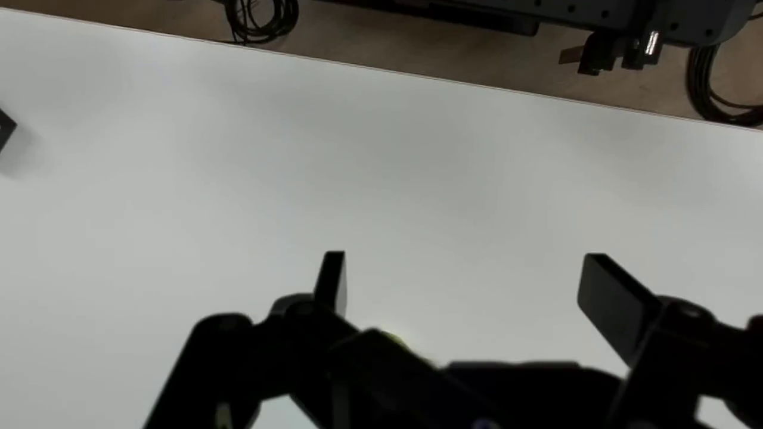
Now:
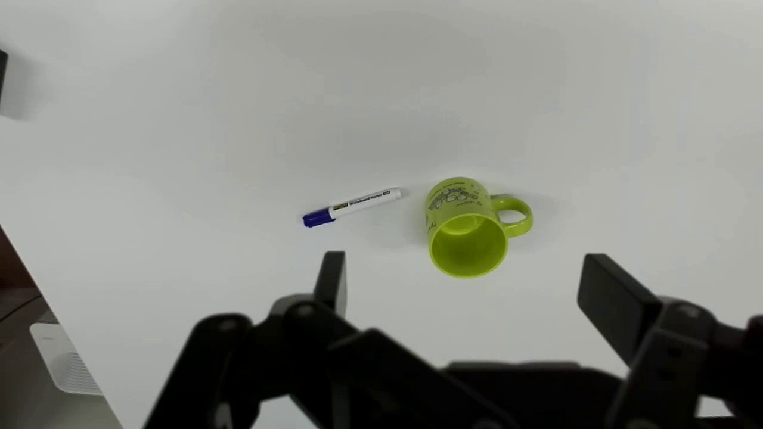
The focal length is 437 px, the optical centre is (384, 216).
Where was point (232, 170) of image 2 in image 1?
[179, 268]
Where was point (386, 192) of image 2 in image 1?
hidden
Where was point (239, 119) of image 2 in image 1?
[198, 227]
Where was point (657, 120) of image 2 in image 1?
[571, 329]
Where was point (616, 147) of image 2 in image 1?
[531, 342]
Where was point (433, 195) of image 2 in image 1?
hidden
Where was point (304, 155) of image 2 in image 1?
[248, 273]
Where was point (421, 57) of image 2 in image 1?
[370, 221]
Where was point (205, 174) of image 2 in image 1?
[155, 264]
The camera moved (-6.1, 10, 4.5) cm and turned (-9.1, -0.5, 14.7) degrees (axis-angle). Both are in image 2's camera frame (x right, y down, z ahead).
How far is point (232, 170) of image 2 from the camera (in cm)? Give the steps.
Same point in image 1: (179, 268)
Lens distortion: small
Without the rotation = (179, 268) rotated by (9.1, 0.5, -14.7) degrees = (197, 248)
Shift in y = 248 - 170 = 78 px
Pixels from centre = 248 - 216 = 32 px
Depth = (focal length * move down - pixels from centre * move ahead) / shift = (437 * 10 - 32 * 4.5) / 78 = (4370 - 144) / 78 = 4226 / 78 = 54.2 cm
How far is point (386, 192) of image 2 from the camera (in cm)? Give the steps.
Same point in image 1: hidden, so can't triangulate
Depth ≈ 55.0 cm
